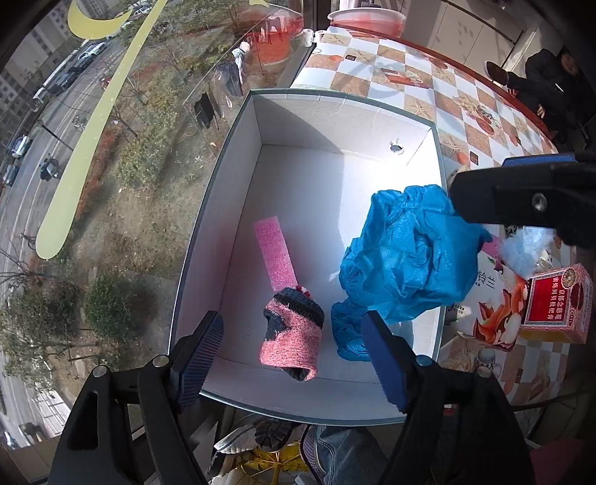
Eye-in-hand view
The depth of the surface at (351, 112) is 22.0 centimetres.
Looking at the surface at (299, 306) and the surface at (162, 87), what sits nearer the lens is the surface at (299, 306).
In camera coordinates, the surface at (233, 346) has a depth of 22.9 centimetres.
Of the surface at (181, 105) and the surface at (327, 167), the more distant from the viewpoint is the surface at (181, 105).
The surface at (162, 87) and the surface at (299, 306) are 221.6 centimetres apart.
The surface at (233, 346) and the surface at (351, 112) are 28.9 centimetres apart.
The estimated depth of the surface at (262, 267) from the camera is 25.4 centimetres.
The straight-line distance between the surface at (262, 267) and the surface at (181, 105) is 171.2 centimetres.
